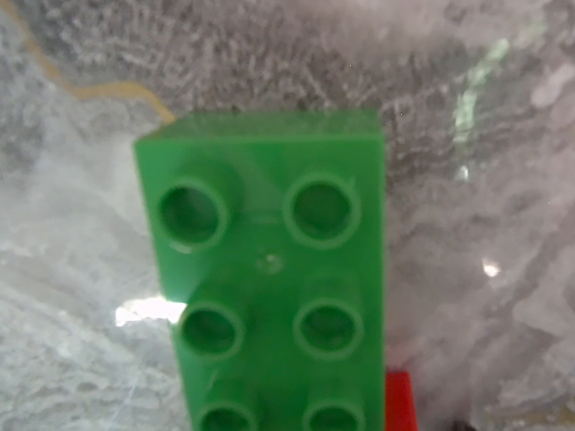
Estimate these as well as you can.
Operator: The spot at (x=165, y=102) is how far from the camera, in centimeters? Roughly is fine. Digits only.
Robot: 7
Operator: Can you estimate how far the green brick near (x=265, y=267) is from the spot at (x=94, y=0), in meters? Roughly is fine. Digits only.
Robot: 0.05
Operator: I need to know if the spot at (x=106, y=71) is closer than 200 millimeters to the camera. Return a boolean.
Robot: true
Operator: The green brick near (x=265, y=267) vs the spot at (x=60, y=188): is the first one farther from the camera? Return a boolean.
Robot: false
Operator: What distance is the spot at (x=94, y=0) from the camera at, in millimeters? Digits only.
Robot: 70
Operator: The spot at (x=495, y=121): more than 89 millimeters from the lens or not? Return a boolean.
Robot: false
